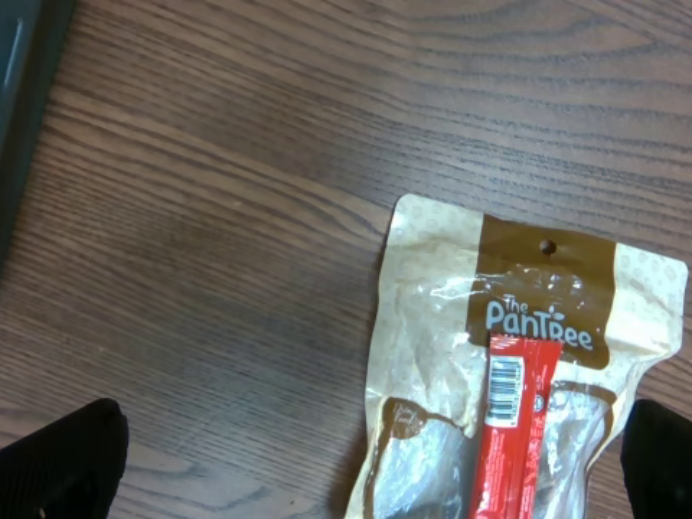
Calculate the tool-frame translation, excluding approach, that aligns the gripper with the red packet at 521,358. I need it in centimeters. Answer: Go 7.1 centimeters to the right and 6.2 centimeters down.
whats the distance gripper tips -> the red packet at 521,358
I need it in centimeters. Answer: Distance is 13.8 centimeters.
